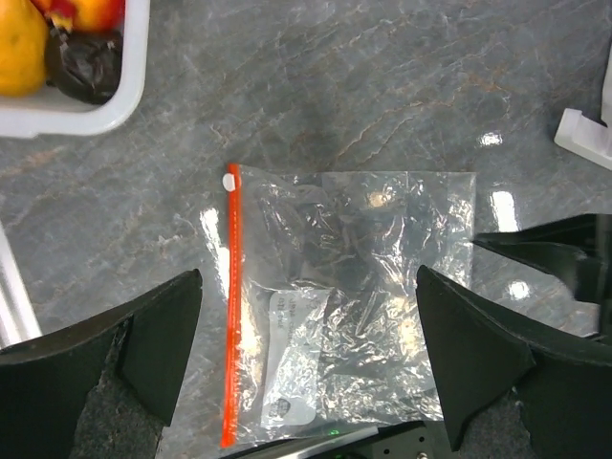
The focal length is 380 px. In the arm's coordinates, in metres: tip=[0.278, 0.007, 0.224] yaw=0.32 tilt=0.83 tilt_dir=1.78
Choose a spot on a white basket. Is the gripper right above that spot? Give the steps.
White basket: at (48, 112)
Spot straight below the gripper: (283, 237)
Error right in the image ≈ -0.147 m
Error up in the image ≈ 0.087 m
Image right, in the arm's axes = (cos(yaw), sin(yaw)) = (cos(0.32), sin(0.32)) = (0.949, 0.315)
Image up, in the arm's axes = (-sin(yaw), cos(yaw)) = (-0.315, 0.949)
Move = error right * image right + error up * image up = -0.147 * (0.949, 0.315) + 0.087 * (-0.315, 0.949) = (-0.167, 0.036) m
Target = tip + move = (0.278, 0.007) + (-0.167, 0.036) = (0.111, 0.043) m
Distance to move = sqrt((-0.167)^2 + 0.036^2) = 0.171 m
Lined up (within 0.02 m)? 0.171 >= 0.02, so no
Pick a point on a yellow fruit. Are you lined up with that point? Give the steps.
Yellow fruit: at (24, 31)
Spot straight below the gripper: (283, 237)
Error right in the image ≈ -0.173 m
Error up in the image ≈ 0.145 m
Image right, in the arm's axes = (cos(yaw), sin(yaw)) = (cos(0.32), sin(0.32)) = (0.949, 0.315)
Image up, in the arm's axes = (-sin(yaw), cos(yaw)) = (-0.315, 0.949)
Move = error right * image right + error up * image up = -0.173 * (0.949, 0.315) + 0.145 * (-0.315, 0.949) = (-0.210, 0.083) m
Target = tip + move = (0.278, 0.007) + (-0.210, 0.083) = (0.068, 0.090) m
Distance to move = sqrt((-0.210)^2 + 0.083^2) = 0.226 m
Lined up (within 0.02 m)? 0.226 >= 0.02, so no
